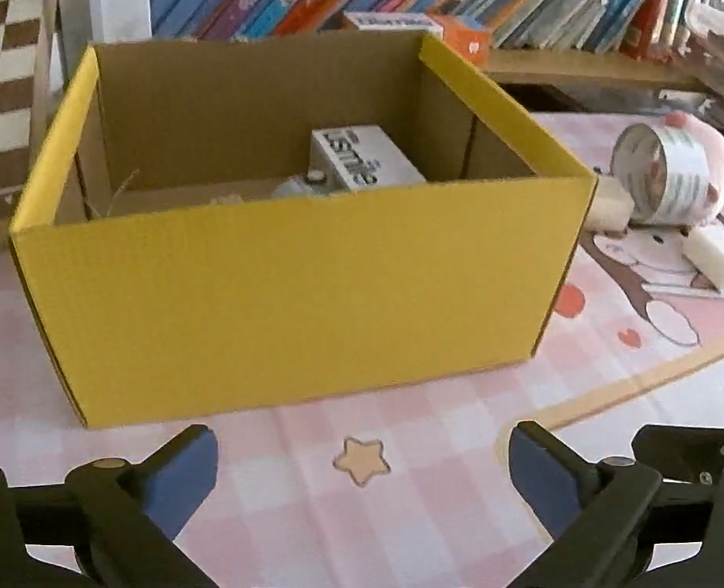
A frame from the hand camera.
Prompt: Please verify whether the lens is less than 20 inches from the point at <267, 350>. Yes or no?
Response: yes

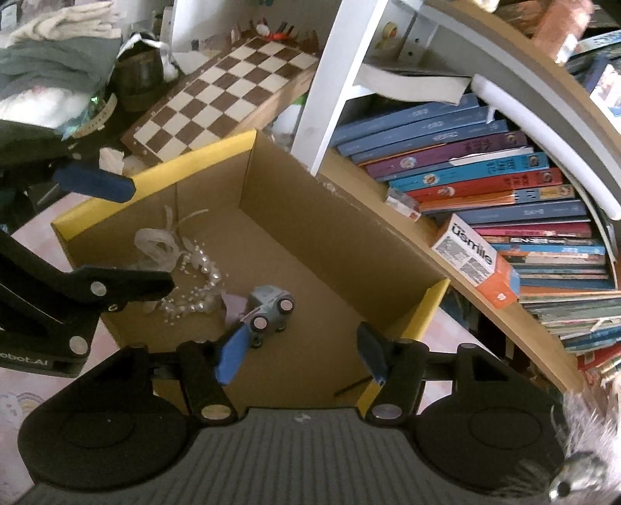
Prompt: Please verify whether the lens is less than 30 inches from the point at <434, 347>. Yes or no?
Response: yes

